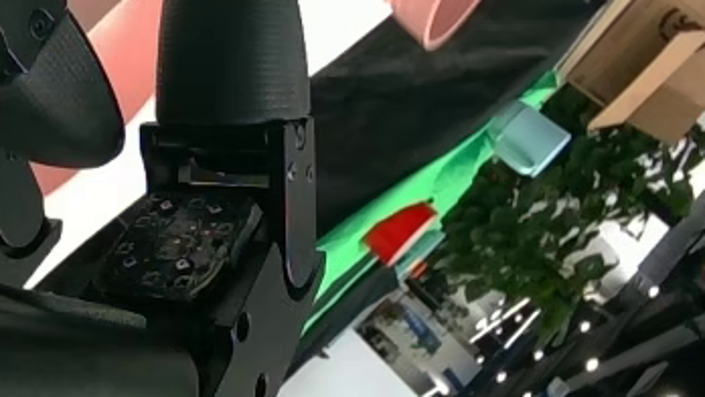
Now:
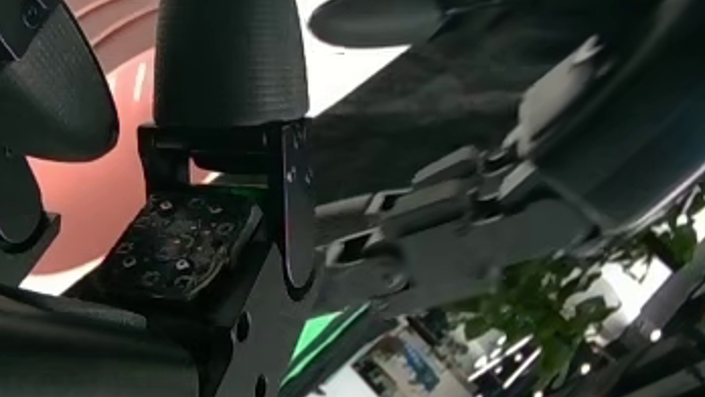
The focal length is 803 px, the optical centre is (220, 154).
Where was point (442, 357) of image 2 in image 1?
[443, 321]
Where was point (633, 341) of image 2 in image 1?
[631, 298]
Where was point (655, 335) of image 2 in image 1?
[653, 291]
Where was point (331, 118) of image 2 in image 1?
[325, 81]
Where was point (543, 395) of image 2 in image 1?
[544, 355]
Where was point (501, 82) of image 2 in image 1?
[495, 40]
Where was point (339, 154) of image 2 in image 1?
[336, 116]
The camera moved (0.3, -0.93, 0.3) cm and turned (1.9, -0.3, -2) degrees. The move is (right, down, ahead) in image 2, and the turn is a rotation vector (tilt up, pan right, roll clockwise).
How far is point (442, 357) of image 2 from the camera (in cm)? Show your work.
In image 1: (443, 321)
Lens distortion: small
With the camera's turn undone = (443, 321) rotated by (-1.9, 0.3, 2) degrees = (443, 357)
Disparity in x = 443 - 442 = 1 px, too small to triangulate
Depth by eye ≈ 530.1 cm
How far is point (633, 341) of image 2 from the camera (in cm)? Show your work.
In image 1: (631, 298)
Lens distortion: small
With the camera's turn undone = (631, 298) rotated by (-1.9, 0.3, 2) degrees = (633, 341)
Disparity in x = 633 - 633 = 0 px, too small to triangulate
Depth by eye ≈ 541.1 cm
